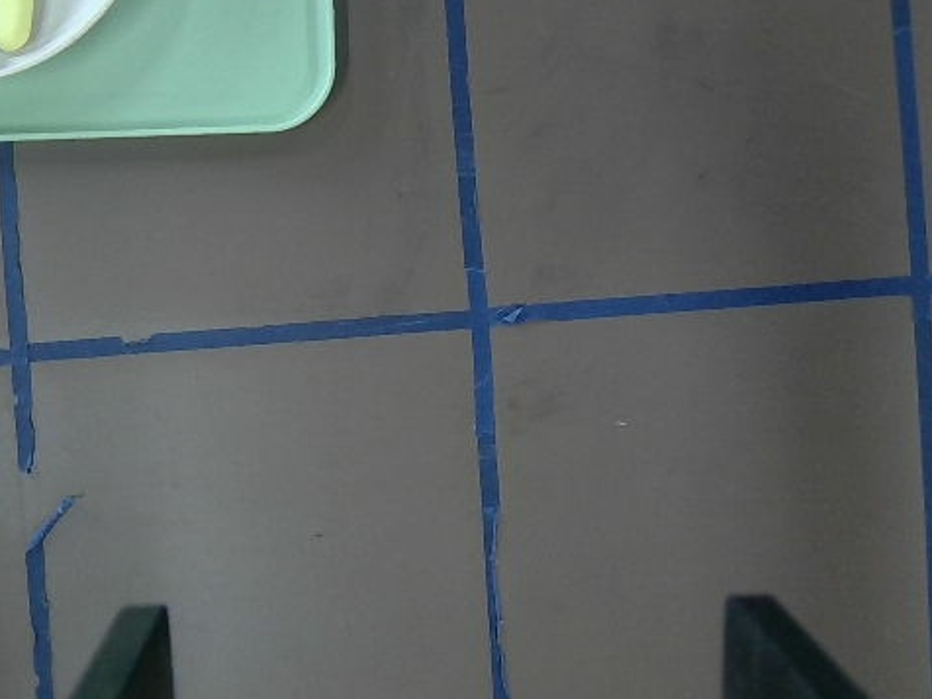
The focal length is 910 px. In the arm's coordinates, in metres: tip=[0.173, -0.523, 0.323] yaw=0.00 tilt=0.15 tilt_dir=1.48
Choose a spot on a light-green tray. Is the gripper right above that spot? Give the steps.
Light-green tray: pixel (216, 42)
Going straight down, the gripper lands at: (395, 433)
Offset right in the picture ≈ -0.090 m
Offset up in the picture ≈ 0.209 m
Picture right, in the arm's axes = (cos(yaw), sin(yaw)) = (cos(0.00), sin(0.00)) = (1.000, 0.000)
Picture up, in the arm's axes = (-sin(yaw), cos(yaw)) = (0.000, 1.000)
Move = offset right × picture right + offset up × picture up = -0.090 × (1.000, 0.000) + 0.209 × (0.000, 1.000) = (-0.090, 0.209) m
New position = tip + move = (0.173, -0.523) + (-0.090, 0.209) = (0.083, -0.314) m
Length of the move = √((-0.090)² + 0.209²) = 0.228 m
Lined up (within 0.02 m)? 0.228 ≥ 0.02, so no
